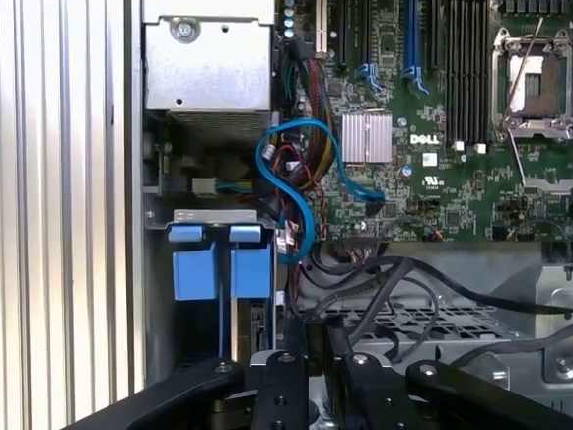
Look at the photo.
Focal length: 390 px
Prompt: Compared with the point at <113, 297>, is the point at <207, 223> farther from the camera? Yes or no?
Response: no

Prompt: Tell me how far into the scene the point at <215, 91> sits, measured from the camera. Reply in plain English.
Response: Seen from the camera, the point at <215, 91> lies at a depth of 7.7 inches.

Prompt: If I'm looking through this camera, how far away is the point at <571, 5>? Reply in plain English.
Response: The z-distance from the camera to the point at <571, 5> is 14.0 inches.

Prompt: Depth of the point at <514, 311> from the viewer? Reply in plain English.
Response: The distance from the camera to the point at <514, 311> is 11.5 inches.

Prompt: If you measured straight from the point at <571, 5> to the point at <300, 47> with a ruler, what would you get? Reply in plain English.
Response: Measured in 3D, the distance from the point at <571, 5> to the point at <300, 47> is 10.7 inches.

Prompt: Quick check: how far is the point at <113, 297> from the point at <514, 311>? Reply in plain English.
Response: The Euclidean distance from the point at <113, 297> to the point at <514, 311> measures 13.0 inches.

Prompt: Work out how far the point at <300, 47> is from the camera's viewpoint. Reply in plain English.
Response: Looking through the camera, the point at <300, 47> is about 10.9 inches away.

